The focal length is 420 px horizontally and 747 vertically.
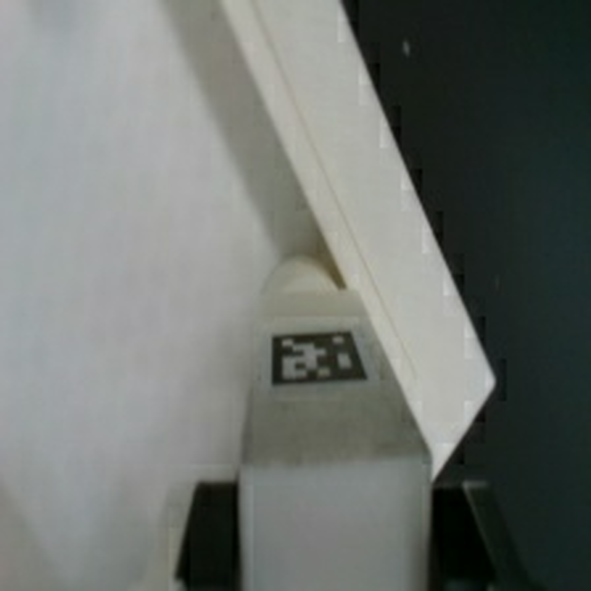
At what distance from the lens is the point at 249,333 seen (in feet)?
0.52

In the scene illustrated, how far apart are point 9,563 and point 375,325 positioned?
0.481 feet

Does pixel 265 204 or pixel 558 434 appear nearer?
pixel 265 204

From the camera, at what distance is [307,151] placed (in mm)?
126

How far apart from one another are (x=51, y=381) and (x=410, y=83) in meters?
0.15

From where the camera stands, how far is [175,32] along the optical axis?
144mm

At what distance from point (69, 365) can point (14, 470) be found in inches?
1.23

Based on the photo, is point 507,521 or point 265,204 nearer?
point 265,204

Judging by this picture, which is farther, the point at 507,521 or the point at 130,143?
the point at 507,521

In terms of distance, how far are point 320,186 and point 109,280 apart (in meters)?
0.08

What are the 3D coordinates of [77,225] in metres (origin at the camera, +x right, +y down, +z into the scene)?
(-0.079, -0.013, 0.148)

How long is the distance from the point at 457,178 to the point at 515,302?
0.04m

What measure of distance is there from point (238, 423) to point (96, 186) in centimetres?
7.1

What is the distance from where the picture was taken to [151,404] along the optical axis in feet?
0.52

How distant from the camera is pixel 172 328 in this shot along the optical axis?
155 millimetres

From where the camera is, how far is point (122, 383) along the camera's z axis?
156 mm

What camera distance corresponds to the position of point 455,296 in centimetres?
13.5

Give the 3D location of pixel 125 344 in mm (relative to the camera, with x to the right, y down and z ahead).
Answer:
(-64, 11, 154)

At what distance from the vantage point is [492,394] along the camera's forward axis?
17.1cm

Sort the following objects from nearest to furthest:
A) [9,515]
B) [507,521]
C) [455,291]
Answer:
[455,291]
[9,515]
[507,521]

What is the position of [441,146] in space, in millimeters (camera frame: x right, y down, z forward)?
(54, -31, 160)

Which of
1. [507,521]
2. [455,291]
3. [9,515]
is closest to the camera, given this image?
[455,291]

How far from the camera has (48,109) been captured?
5.64 inches
